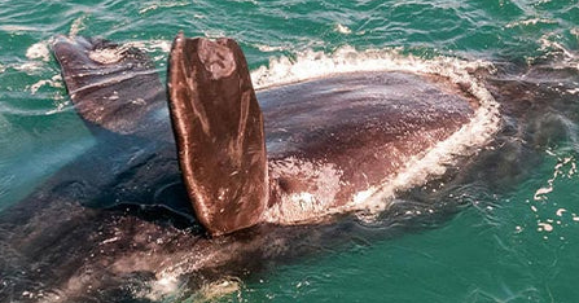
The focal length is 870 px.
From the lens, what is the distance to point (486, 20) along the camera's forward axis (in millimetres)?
15757

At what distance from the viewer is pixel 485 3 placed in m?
16.2

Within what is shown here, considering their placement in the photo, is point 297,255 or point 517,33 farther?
point 517,33

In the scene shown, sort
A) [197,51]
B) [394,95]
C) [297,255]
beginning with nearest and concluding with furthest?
1. [197,51]
2. [297,255]
3. [394,95]

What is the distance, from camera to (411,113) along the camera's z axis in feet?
39.8

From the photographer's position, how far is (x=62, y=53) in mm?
14302

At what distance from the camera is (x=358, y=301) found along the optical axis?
10.1 meters

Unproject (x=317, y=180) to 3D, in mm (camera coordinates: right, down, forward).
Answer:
(360, 366, 10931)

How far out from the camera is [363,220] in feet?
36.1

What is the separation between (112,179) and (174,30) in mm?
5637

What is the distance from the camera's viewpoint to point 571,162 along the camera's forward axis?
1219 cm

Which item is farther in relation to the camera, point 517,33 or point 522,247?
point 517,33

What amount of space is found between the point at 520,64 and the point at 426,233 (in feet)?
15.3

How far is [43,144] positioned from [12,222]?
251 centimetres

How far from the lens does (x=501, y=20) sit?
1579 cm

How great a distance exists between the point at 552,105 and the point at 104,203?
23.1 ft

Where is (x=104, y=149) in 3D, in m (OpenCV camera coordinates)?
(-2.38, -0.02, 11.25)

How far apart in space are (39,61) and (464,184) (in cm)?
752

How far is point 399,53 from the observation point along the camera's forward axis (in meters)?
14.7

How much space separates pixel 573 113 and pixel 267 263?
18.9 ft

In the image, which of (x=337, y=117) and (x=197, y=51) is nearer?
(x=197, y=51)

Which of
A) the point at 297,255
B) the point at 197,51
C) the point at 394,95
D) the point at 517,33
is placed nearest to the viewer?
the point at 197,51

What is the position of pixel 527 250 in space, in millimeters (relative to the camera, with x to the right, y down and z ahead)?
(2947, 1225, 10729)
